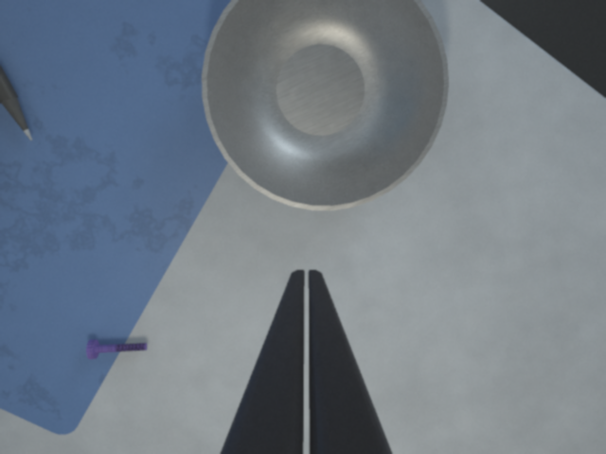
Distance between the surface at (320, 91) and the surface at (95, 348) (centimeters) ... 25.0 cm
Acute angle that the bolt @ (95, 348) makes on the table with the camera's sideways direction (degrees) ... 2°
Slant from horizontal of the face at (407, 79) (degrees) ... 51°
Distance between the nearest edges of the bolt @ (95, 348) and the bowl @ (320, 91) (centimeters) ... 15.7 cm
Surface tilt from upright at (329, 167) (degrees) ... 44°
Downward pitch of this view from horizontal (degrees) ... 76°
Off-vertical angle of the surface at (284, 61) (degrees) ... 85°
